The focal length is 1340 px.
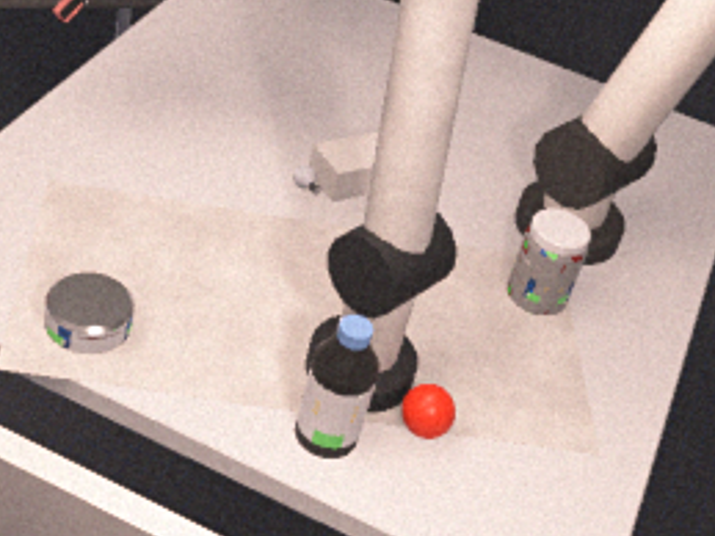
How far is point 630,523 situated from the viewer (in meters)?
1.279

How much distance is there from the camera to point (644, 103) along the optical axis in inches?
55.60

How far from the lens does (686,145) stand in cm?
180.0

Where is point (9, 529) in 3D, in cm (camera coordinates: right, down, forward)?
(-21.8, 16.2, 85.4)

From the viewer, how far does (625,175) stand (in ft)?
4.902

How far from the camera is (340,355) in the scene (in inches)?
46.97

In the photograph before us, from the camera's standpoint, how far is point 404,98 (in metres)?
1.117

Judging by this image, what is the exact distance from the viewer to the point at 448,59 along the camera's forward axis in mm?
1091

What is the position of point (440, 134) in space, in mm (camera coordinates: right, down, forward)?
(71, -114, 1139)

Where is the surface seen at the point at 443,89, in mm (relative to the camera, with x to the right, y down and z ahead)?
(71, -148, 1109)

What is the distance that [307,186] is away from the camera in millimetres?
1537

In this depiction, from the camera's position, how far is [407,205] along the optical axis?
1176 mm

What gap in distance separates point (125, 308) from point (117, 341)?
32mm
